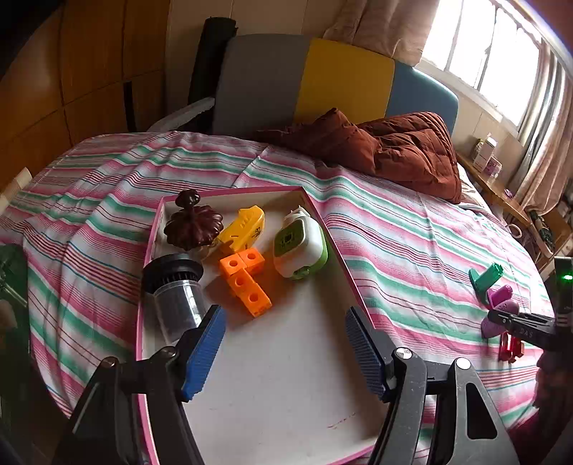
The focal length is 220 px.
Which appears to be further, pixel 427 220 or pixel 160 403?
pixel 427 220

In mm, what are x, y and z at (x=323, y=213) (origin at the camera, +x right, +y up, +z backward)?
(56, 54, -313)

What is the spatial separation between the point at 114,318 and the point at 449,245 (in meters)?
0.515

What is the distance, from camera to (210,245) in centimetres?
22.1

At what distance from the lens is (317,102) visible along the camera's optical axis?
0.761 meters

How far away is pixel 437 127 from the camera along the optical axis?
1.578 ft

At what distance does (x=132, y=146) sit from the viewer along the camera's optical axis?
0.396m

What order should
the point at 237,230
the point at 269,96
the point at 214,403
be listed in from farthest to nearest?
1. the point at 269,96
2. the point at 237,230
3. the point at 214,403

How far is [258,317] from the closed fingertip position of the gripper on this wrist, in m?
0.072

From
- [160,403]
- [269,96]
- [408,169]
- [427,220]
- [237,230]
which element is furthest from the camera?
[269,96]

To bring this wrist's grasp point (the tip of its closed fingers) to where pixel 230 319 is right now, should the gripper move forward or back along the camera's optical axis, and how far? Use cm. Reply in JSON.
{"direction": "forward", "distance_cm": 5.7}

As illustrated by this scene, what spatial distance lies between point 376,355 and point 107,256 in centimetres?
29.3

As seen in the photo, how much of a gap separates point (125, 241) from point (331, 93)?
90.2cm

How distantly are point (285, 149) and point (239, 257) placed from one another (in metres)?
0.315

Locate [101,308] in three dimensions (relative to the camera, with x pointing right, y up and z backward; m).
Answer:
(-0.194, -0.062, -0.168)

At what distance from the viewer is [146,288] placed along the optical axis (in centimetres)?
15.5

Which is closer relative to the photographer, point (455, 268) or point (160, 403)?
point (160, 403)

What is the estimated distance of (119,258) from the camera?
0.212 meters

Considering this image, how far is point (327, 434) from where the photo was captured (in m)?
0.129

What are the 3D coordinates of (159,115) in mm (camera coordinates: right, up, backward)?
(-766, 825, -999)

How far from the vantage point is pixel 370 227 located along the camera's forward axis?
0.300 m

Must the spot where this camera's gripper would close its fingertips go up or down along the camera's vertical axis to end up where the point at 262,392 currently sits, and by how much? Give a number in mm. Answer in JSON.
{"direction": "down", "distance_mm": 79}

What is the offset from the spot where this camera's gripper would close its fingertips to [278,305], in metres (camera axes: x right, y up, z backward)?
(-0.005, -0.017, -0.073)

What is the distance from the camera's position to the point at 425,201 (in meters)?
0.408

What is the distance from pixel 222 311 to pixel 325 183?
1.025ft

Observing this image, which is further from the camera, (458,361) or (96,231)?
(96,231)

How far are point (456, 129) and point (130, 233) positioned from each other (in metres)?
1.578
